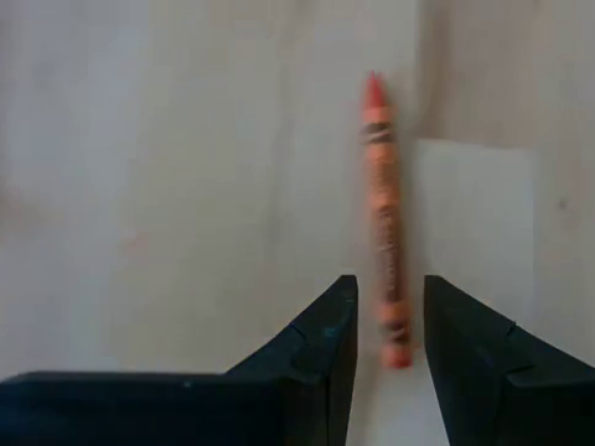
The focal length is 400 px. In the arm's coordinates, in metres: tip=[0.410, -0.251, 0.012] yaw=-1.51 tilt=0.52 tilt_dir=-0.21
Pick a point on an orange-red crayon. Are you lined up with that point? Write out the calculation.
Orange-red crayon: pixel (383, 212)
Spot straight below the gripper: (384, 295)
Gap right in the picture ~ 0.001 m
Gap up in the picture ~ 0.025 m
Picture right, in the arm's axes = (cos(yaw), sin(yaw)) = (cos(-1.51), sin(-1.51)) = (0.061, -0.998)
Picture up, in the arm's axes = (-sin(yaw), cos(yaw)) = (0.998, 0.061)
Move = gap right * picture right + gap up * picture up = 0.001 * (0.061, -0.998) + 0.025 * (0.998, 0.061) = (0.025, 0.001) m
New position = tip + move = (0.410, -0.251) + (0.025, 0.001) = (0.435, -0.250) m
Distance to move = sqrt(0.025**2 + 0.001**2) = 0.025 m
Lined up (within 0.02 m)? 0.025 >= 0.02, so no
